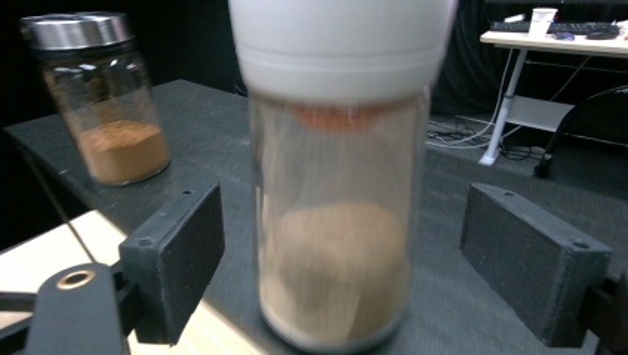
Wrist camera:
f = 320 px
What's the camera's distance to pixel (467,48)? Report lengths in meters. That's 1.885 m.
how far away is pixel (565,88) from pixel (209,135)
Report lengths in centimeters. They're about 192.4 cm apart.
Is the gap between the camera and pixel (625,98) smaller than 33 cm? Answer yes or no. No
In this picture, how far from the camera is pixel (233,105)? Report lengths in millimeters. I'd say 438 mm.
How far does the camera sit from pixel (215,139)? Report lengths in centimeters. 35.2 cm from the camera.
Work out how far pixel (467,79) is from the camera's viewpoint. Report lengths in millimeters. Looks like 1962 mm.
